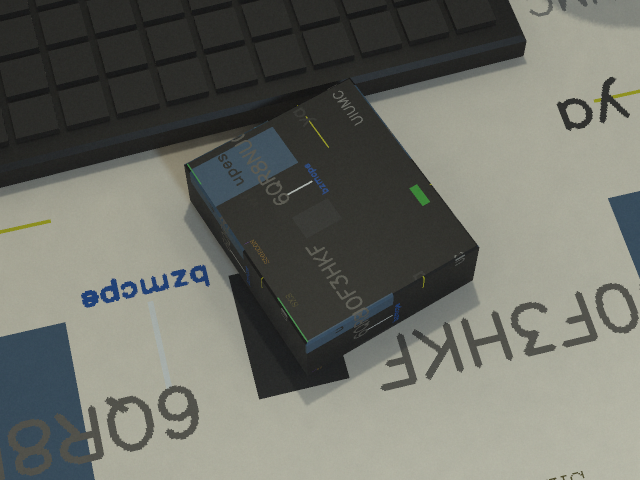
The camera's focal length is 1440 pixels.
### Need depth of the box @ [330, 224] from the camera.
19.7in

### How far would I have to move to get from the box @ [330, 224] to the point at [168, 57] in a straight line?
3.9in

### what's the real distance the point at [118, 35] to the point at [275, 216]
4.1in

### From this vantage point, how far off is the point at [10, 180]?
21.0in

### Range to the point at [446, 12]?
22.0in

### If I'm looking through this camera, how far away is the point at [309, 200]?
19.9in

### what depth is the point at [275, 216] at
19.7in

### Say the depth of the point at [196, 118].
21.1in

